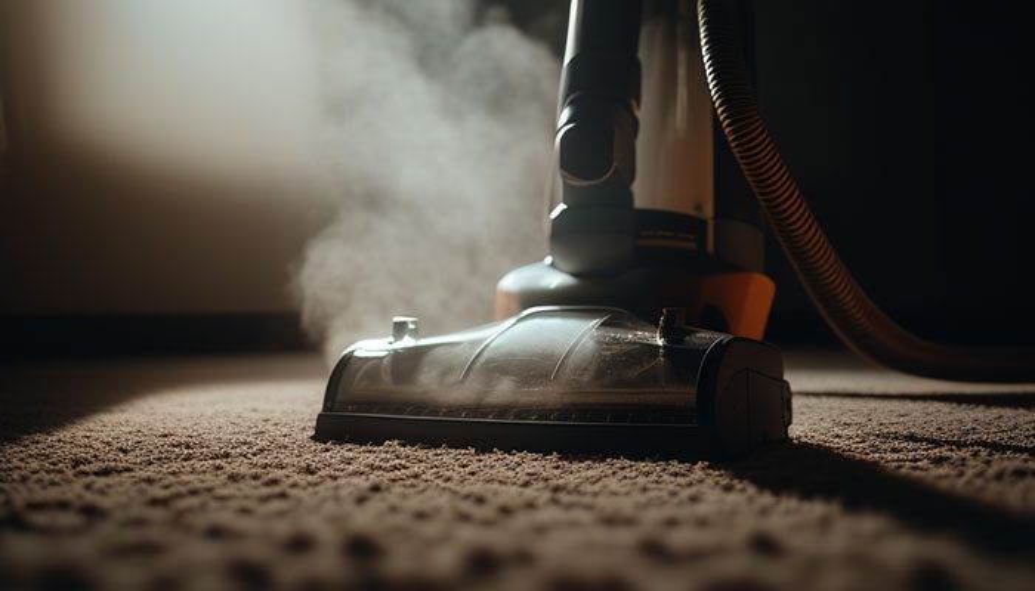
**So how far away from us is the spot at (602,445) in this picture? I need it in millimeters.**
708 mm.

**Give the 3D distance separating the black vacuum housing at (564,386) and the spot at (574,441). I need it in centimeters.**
4 cm.

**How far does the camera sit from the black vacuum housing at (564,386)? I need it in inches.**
29 in.

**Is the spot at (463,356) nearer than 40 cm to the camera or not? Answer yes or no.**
No.

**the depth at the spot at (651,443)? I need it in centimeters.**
69 cm.

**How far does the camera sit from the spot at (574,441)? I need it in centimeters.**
72 cm.

